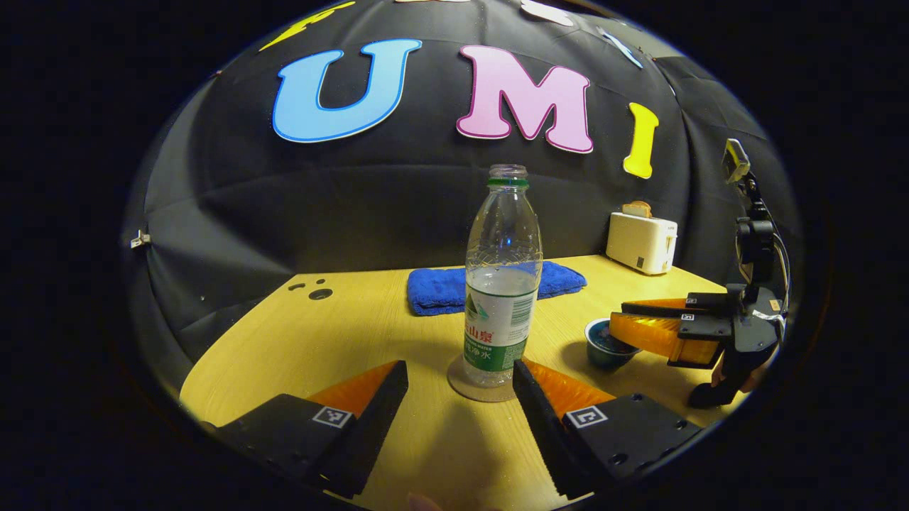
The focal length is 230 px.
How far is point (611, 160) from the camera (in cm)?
48.4
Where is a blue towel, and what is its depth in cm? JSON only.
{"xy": [437, 292], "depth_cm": 39.0}
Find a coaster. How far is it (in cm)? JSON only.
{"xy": [487, 394], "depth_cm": 19.5}
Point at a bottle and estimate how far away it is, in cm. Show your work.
Pixel: (503, 267)
Edge pixels: (465, 274), (540, 276)
Apparent size = sqrt((540 - 465)^2 + (276 - 274)^2) = 75 px
Actual size: about 5.6 cm
Distance from the camera = focal length * actual size / apparent size = 230 * 5.6 / 75 = 17.2 cm
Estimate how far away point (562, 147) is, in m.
0.439
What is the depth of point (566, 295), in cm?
40.4
